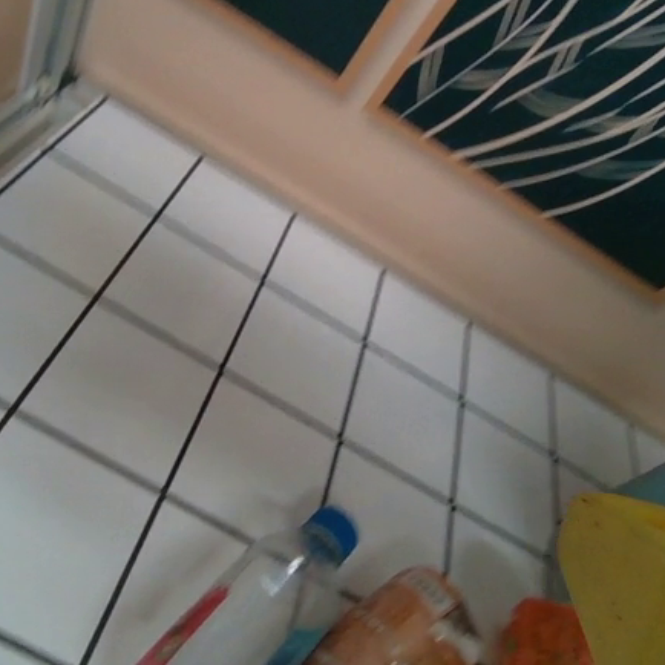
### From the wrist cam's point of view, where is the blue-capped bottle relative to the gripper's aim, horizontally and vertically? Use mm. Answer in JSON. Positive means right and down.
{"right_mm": 4, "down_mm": 205}

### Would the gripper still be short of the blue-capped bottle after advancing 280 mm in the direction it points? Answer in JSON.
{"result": false}

